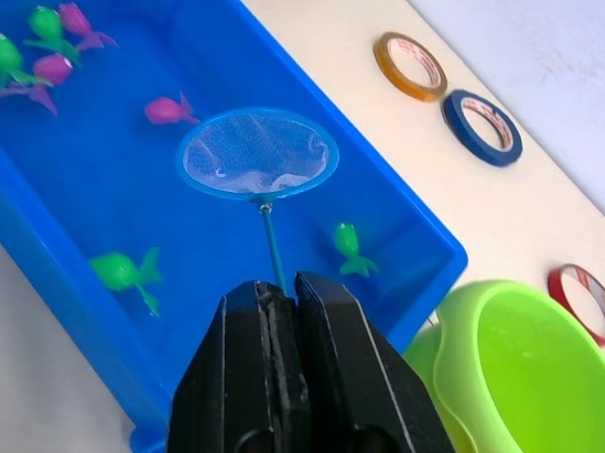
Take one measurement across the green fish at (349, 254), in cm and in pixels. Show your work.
Physical size ≈ 3.7 cm
Endpoints: (335, 228), (362, 276)
Size in the image = √((362 - 335)² + (276 - 228)²) = 55 px
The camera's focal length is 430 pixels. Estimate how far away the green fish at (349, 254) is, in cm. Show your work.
Depth = focal length · physical size / size in the image = 430 · 3.7 / 55 = 28.9 cm
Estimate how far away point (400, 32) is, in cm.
55.6
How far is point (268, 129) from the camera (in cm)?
21.5
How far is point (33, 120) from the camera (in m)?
0.249
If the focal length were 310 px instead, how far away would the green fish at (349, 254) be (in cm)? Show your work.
Depth = focal length · physical size / size in the image = 310 · 3.7 / 55 = 20.9 cm
